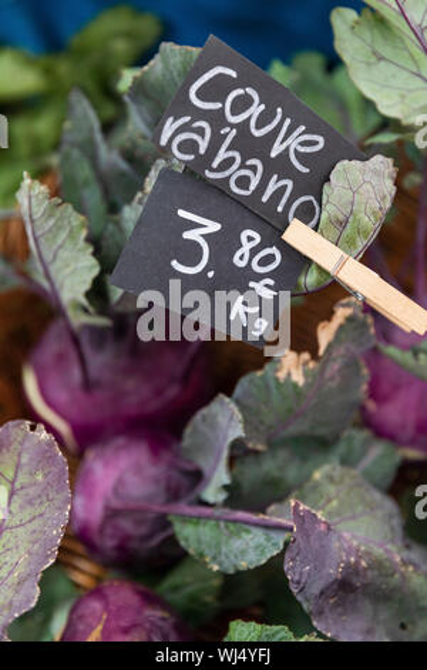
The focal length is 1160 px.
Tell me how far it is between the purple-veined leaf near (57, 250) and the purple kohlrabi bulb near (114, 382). 10.8 cm
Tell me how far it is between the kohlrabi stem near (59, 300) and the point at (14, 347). 15.6 cm
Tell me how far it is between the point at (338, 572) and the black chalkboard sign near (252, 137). 18.6 cm
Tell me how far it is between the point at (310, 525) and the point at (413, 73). 19.9 cm
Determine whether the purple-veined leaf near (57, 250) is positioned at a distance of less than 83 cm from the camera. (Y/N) Y
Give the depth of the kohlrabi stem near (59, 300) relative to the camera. 56.2 cm
